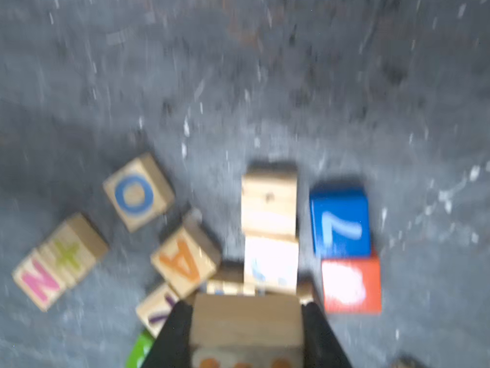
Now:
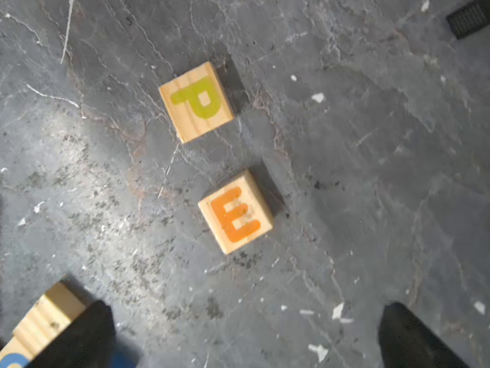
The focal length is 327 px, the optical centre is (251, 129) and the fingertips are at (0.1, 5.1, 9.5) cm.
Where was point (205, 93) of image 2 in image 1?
out of view
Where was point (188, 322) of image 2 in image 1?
[379, 107]
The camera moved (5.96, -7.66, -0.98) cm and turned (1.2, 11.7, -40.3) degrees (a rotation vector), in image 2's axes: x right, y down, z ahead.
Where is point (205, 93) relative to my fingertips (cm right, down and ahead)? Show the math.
Match in image 1: out of view, so can't triangulate
Depth by eye ≈ 16.3 cm
Right of the camera = (x - centre x) · depth / focal length = (205 - 251) · 16.3 / 327 = -2.3 cm
Down from the camera = (y - centre y) · depth / focal length = (93 - 129) · 16.3 / 327 = -1.8 cm
Offset = (right, down, depth) - fingertips = (-2.3, -1.8, 16.3) - (0.1, 5.1, 9.5) = (-2.4, -6.9, 6.8) cm
Between the fingers? no
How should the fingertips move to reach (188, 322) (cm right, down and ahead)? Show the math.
Match in image 1: (379, 107)
Lens distortion: small, but non-square pixels can throw off triangulation
Depth by eye ≈ 18.7 cm
Right of the camera ≈ -3.6 cm
Down from the camera ≈ 10.2 cm
Offset = (right, down, depth) - fingertips = (-3.6, 10.2, 18.7) - (0.1, 5.1, 9.5) = (-3.7, 5.1, 9.2) cm
Between the fingers? no
